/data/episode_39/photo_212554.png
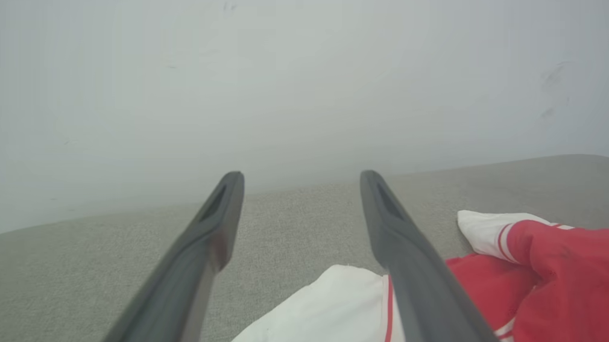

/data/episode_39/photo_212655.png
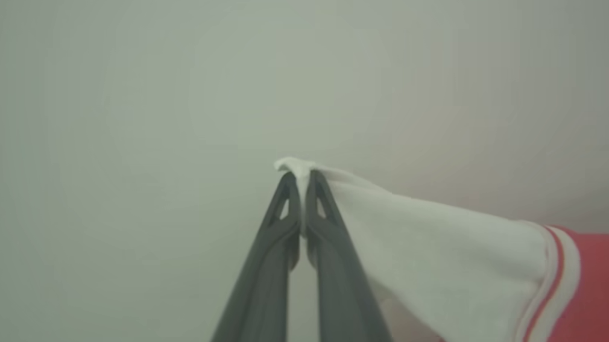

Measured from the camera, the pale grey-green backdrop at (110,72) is 24 centimetres away.
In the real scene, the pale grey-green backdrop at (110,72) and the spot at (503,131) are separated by 33 centimetres, point to point.
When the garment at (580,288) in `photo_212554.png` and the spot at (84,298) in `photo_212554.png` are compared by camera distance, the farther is the spot at (84,298) in `photo_212554.png`.
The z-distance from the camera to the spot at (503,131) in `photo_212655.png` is 24 centimetres.
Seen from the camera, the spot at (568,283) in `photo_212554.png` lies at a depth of 18 centimetres.
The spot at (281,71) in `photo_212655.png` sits 23 centimetres from the camera.
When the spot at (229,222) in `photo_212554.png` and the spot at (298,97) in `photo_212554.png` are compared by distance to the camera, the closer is the spot at (229,222) in `photo_212554.png`.
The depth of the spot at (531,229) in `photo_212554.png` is 23 centimetres.
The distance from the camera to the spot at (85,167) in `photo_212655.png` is 27 centimetres.
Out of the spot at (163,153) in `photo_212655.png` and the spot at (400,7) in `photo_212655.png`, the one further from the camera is the spot at (163,153) in `photo_212655.png`.
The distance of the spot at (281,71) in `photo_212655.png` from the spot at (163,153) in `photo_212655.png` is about 13 centimetres.
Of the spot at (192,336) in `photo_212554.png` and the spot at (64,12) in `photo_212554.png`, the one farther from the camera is the spot at (64,12) in `photo_212554.png`.
